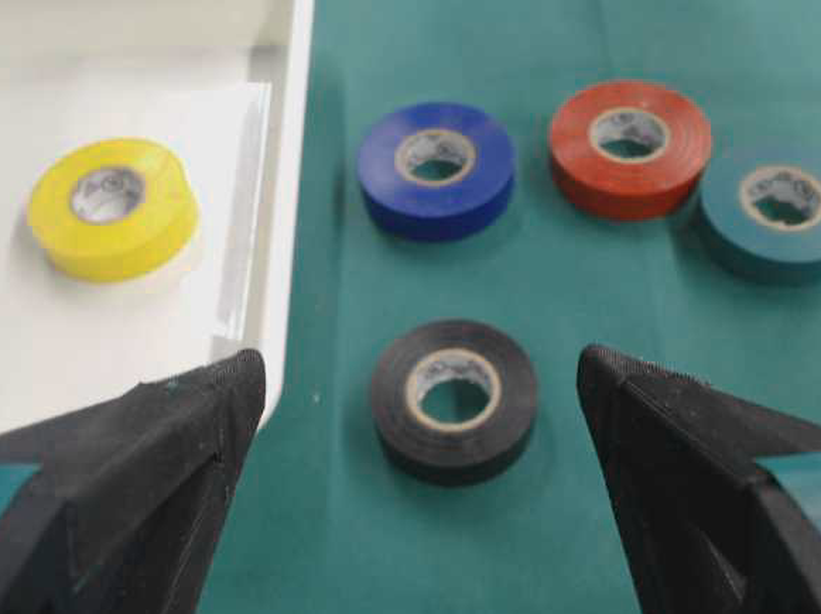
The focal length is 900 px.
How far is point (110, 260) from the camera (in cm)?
40.0
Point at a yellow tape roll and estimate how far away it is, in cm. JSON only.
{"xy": [113, 208], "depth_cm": 42.1}
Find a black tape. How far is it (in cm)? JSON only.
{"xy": [465, 452], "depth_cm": 33.8}
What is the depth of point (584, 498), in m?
0.344
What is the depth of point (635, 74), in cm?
46.8
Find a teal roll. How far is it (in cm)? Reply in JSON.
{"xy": [786, 211], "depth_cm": 41.1}
